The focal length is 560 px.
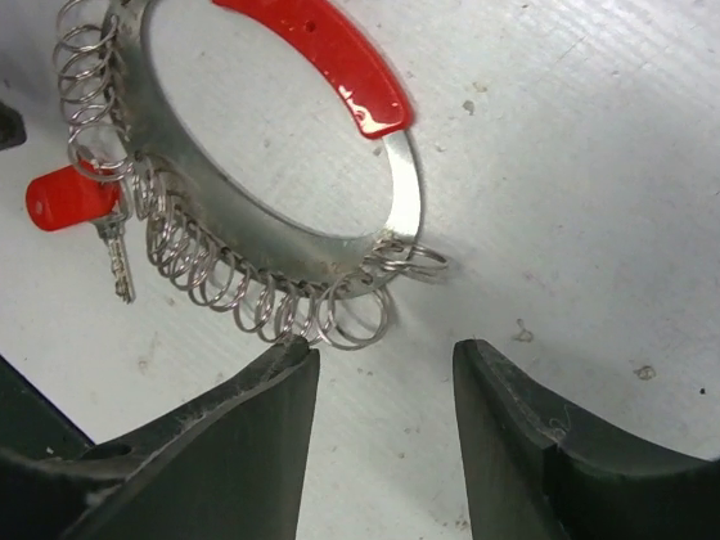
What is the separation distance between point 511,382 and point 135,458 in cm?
6.4

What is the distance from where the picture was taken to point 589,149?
0.151 metres

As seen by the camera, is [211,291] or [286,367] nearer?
[286,367]

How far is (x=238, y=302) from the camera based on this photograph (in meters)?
0.212

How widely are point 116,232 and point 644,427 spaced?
20.3 cm

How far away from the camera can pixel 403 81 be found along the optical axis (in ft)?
0.546

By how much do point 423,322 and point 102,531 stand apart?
143mm

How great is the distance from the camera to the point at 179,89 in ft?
0.649

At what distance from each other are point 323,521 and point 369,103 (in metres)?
0.162

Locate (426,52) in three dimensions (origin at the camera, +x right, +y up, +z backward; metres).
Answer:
(0.019, 0.063, -0.162)

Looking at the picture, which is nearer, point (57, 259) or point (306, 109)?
point (306, 109)

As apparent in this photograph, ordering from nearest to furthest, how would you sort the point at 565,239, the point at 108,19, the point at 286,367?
the point at 286,367 < the point at 565,239 < the point at 108,19

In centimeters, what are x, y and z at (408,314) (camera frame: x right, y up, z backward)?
(1.6, -1.5, -18.6)

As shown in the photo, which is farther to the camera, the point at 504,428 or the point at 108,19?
the point at 108,19

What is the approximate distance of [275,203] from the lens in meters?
0.195

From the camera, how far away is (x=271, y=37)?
179mm

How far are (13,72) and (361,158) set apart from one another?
0.150 metres

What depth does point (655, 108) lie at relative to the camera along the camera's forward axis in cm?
14.2

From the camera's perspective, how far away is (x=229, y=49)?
18.6 cm

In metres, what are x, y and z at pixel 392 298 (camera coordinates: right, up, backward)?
(0.011, -0.010, -0.187)

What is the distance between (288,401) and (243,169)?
0.106 meters

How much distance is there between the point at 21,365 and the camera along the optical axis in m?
0.273

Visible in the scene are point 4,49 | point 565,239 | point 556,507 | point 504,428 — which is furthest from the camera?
point 4,49
